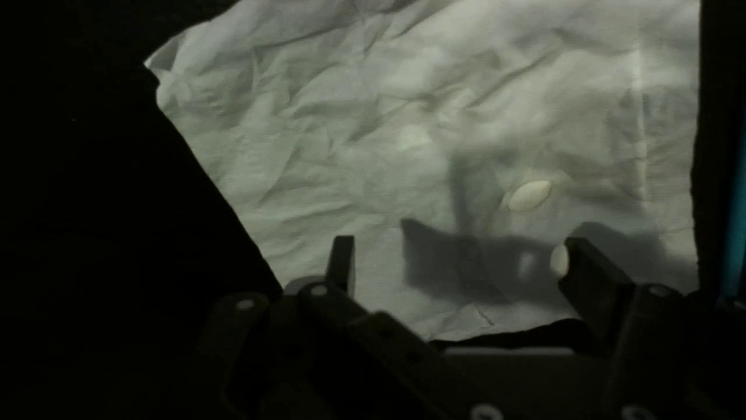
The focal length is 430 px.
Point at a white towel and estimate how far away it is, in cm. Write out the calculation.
Pixel: (361, 135)
Edges: (208, 175), (689, 175)
Apparent span = 689 - 208 = 481 px
Actual span ≈ 21.3 cm
Distance from the camera = focal length × actual span / apparent span = 430 × 21.3 / 481 = 19.0 cm
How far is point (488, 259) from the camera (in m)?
0.212
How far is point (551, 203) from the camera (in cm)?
19.4
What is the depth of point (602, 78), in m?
0.163
